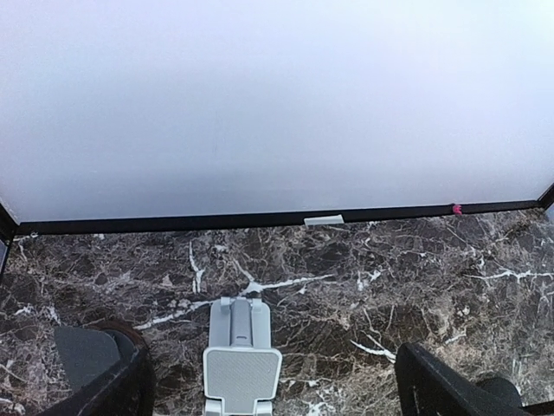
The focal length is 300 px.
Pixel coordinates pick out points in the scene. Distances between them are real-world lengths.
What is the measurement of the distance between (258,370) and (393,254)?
0.262m

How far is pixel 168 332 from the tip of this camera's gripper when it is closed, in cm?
24.7

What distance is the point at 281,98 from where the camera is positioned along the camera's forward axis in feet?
0.952

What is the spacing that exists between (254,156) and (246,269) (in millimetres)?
136

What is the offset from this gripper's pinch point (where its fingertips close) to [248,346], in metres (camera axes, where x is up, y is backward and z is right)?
(-0.060, -0.136, -0.020)

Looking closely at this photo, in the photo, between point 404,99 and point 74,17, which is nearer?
point 74,17

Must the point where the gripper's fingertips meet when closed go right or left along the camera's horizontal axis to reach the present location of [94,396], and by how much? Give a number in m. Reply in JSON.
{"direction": "left", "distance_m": 0.048}

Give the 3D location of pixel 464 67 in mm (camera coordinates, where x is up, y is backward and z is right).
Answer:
(170, -276, 233)

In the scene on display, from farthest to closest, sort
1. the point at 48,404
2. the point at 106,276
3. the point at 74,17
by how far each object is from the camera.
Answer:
the point at 106,276 → the point at 48,404 → the point at 74,17

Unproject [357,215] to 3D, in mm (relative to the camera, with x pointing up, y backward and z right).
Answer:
(-10, -447, 135)

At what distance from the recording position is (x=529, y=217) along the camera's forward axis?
1.649ft

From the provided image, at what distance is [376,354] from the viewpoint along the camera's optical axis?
0.306 m

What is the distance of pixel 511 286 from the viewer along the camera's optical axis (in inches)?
15.11

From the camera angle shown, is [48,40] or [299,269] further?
[299,269]

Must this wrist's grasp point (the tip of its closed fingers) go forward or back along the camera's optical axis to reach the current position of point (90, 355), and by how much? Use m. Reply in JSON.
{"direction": "forward", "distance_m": 0.122}

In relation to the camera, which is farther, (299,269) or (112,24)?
(299,269)

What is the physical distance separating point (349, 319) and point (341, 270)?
0.217 feet

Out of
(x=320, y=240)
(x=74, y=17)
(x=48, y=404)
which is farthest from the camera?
(x=320, y=240)

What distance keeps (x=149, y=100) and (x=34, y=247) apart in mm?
273

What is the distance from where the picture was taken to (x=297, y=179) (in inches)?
15.23

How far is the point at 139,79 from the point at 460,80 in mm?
361

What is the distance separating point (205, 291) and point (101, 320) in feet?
0.428

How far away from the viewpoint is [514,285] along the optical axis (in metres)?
0.385

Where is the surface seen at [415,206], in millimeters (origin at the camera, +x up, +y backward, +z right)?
(4, -486, 259)

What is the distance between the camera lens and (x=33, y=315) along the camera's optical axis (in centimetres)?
27.0

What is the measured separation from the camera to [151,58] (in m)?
0.231

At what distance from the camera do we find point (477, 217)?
18.49 inches
